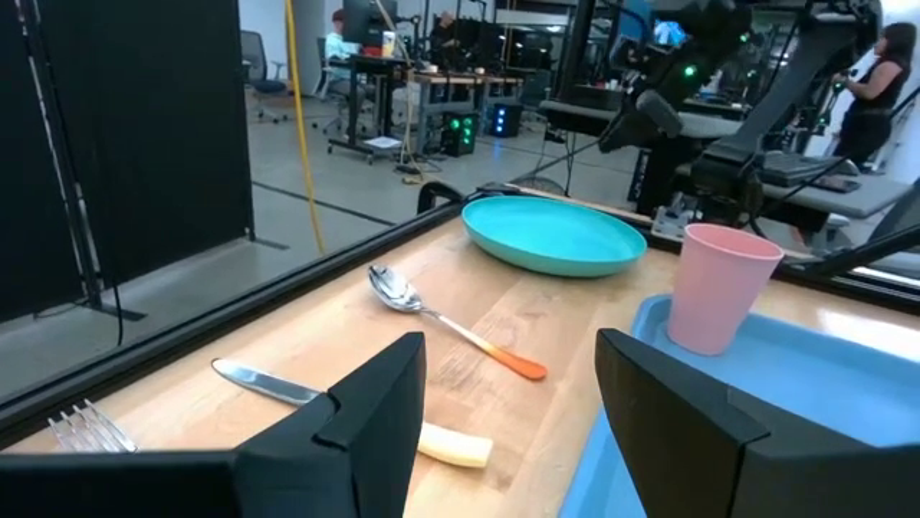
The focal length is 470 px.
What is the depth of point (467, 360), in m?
0.391
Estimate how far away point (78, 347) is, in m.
1.530
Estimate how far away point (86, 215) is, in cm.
156.7
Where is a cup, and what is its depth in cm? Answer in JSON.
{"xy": [729, 259], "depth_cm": 39.6}
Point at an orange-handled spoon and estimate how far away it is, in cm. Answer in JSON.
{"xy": [394, 289], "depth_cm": 45.0}
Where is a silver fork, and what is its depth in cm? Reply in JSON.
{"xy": [88, 432], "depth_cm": 26.3}
